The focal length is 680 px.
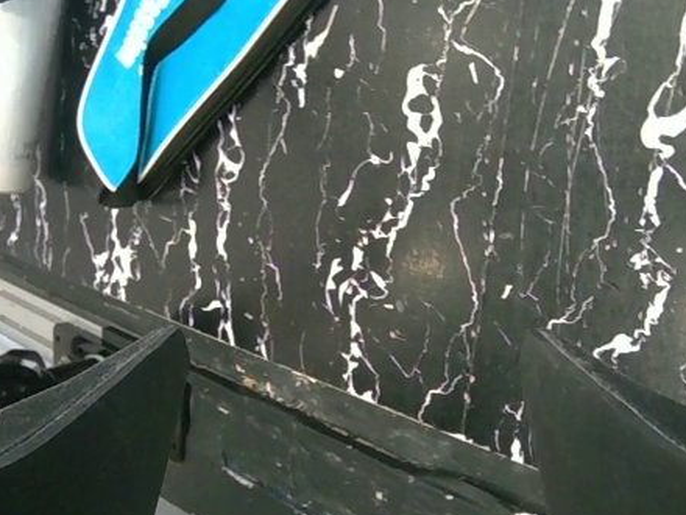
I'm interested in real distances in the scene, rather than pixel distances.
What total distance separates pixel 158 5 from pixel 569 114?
307 millimetres

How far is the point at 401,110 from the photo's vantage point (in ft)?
1.240

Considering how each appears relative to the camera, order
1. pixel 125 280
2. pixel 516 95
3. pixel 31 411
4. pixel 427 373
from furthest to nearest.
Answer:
1. pixel 125 280
2. pixel 427 373
3. pixel 516 95
4. pixel 31 411

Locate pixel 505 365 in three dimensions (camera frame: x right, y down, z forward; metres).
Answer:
(0.086, 0.057, 0.355)

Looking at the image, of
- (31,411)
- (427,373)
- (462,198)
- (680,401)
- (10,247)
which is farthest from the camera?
(10,247)

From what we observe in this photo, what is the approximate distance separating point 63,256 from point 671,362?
0.534m

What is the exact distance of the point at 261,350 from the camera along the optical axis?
1.568 feet

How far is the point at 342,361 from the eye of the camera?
0.429 metres

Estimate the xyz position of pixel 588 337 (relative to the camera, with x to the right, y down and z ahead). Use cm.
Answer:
(12.0, 3.9, 32.5)

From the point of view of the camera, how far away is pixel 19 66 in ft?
1.845

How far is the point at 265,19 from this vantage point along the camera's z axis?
419mm

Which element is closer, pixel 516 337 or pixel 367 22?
pixel 516 337

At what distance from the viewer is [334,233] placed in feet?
1.380

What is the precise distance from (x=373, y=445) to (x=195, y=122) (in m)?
0.249

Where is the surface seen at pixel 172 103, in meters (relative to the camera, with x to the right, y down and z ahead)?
(-0.120, -0.108, 0.478)

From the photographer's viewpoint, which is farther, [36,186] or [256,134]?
[36,186]

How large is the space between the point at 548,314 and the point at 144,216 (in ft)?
1.125

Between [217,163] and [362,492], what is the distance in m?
0.246

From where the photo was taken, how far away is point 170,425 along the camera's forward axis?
138mm

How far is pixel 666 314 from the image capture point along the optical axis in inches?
11.82

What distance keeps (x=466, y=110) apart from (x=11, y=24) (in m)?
0.400

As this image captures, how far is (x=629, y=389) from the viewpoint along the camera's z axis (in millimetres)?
106

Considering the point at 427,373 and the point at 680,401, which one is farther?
the point at 427,373
